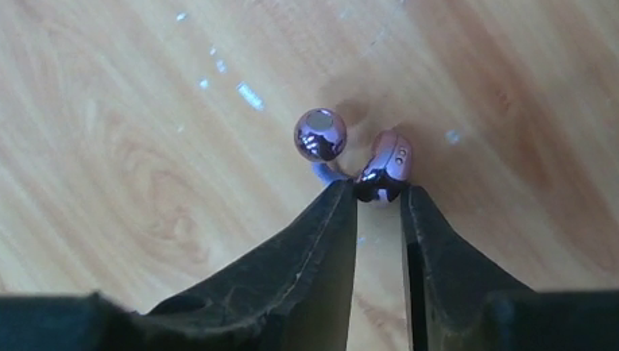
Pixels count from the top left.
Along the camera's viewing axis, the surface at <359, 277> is 16.6 centimeters out.
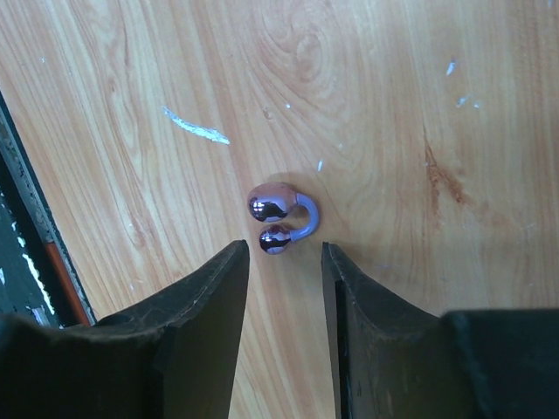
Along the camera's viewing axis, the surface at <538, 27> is 10.1 centimeters out.
